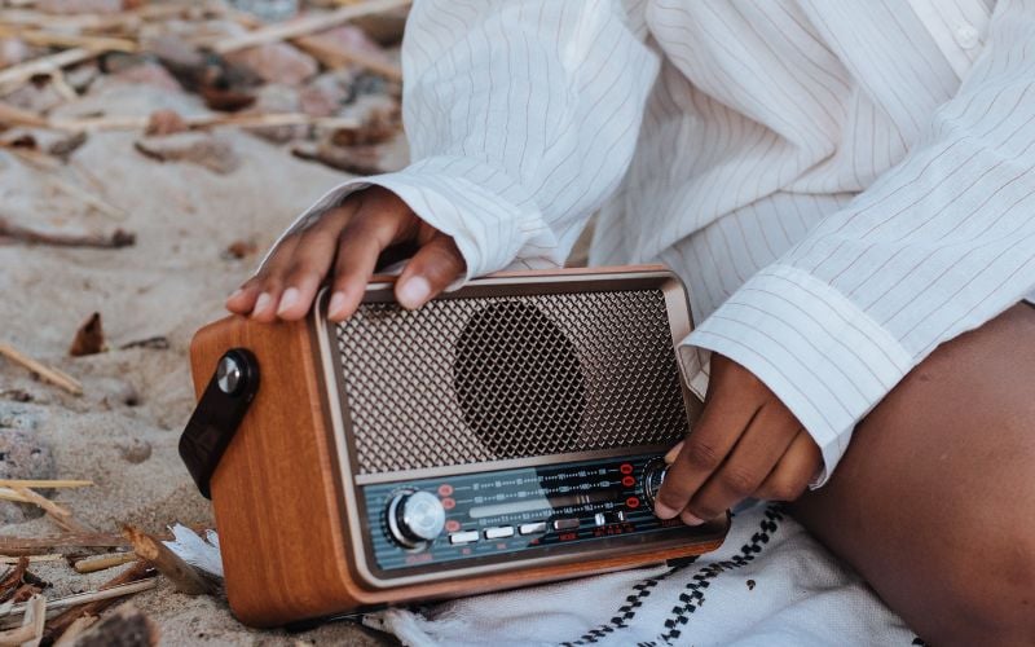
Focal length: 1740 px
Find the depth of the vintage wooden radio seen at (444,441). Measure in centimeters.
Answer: I'd estimate 97.2 cm.
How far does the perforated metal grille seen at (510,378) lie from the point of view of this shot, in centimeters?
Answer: Depth: 99.9 cm.
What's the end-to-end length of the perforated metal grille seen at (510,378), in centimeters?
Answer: Roughly 19.1 cm.
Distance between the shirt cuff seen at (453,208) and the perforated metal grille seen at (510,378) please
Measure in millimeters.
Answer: approx 103 mm
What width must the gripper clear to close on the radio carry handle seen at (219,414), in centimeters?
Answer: Best guess: 2.5 cm.
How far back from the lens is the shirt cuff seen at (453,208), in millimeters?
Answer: Looks like 985 mm.
